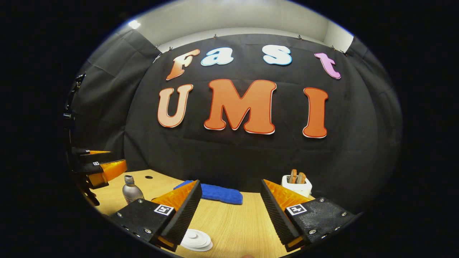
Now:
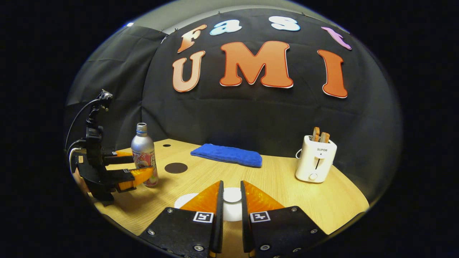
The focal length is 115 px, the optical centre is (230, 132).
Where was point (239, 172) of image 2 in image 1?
[222, 209]
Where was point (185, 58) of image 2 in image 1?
[172, 89]
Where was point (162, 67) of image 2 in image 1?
[149, 92]
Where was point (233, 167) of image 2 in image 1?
[215, 204]
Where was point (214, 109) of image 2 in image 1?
[196, 149]
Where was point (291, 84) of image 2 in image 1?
[272, 130]
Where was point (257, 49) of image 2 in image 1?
[244, 90]
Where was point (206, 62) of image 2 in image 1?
[192, 99]
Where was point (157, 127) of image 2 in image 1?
[139, 156]
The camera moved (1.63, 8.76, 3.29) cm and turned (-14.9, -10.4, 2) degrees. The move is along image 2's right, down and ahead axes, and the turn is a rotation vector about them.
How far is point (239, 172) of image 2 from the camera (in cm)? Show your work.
Match in image 1: (222, 209)
Lens distortion: too large to triangulate
Estimated depth ≈ 40.8 cm
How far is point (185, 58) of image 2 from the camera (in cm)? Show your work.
Match in image 1: (172, 89)
Lens distortion: too large to triangulate
Estimated depth ≈ 58.9 cm
